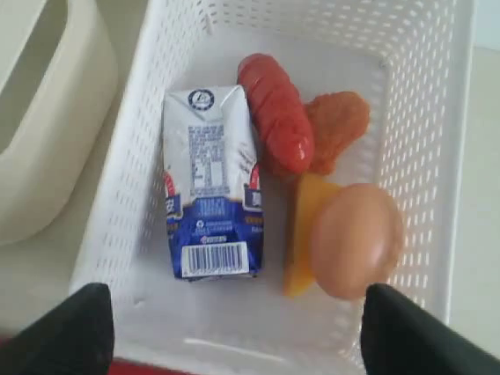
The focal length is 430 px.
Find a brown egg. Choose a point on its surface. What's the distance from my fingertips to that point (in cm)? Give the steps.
Where the fingertips would meet: at (241, 315), depth: about 12.0 cm
Brown egg: at (357, 231), depth: about 19.3 cm
Forward = object depth - fingertip depth = 19.3 - 12.0 = 7.3 cm
Right of the fingertips: about 5.2 cm
Down from the fingertips: about -1.7 cm
Total distance = sqrt(forward^2 + right^2 + down^2) = sqrt(7.3^2 + 5.2^2 + (-1.7)^2) = 9.1 cm
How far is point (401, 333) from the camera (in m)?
0.096
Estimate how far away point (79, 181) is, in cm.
26.8
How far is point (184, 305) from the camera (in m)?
0.250
